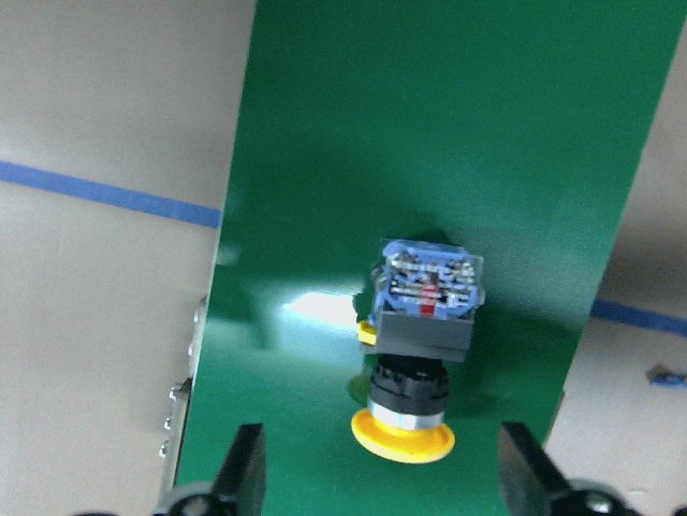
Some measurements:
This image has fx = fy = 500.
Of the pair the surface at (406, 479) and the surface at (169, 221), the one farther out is the surface at (169, 221).
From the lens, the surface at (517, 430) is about 0.143 m away.
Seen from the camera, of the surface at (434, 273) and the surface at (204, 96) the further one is the surface at (204, 96).
